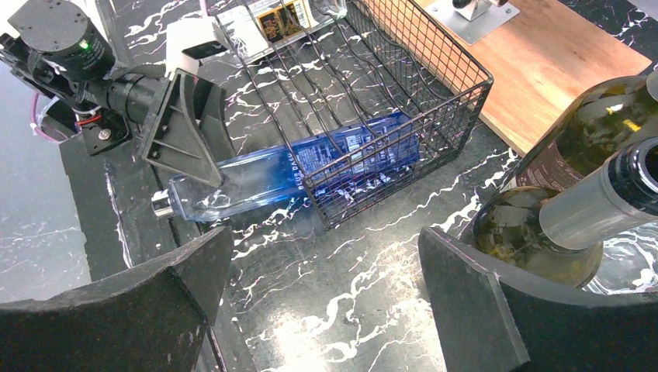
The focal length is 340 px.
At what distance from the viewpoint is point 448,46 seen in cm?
49.5

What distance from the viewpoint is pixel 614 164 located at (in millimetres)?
126

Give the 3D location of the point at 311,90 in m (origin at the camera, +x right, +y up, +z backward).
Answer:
(-0.027, 0.150, -0.509)

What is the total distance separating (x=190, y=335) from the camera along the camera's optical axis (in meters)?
0.105

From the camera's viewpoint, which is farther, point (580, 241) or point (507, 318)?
point (580, 241)

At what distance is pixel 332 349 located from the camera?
1.226 feet

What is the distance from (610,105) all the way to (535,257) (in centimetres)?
12.5

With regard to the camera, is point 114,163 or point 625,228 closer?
point 625,228

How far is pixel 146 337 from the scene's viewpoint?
0.261 feet

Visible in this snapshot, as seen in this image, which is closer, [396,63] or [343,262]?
[343,262]

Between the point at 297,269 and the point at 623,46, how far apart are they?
1.749ft

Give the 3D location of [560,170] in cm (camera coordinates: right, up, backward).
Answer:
(18.2, 1.5, -26.3)

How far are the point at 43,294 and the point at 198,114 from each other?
0.318 m

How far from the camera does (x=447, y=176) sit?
431mm

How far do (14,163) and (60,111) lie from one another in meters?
0.106

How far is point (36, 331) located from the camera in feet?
0.164

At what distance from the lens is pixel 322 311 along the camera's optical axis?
39.0 centimetres
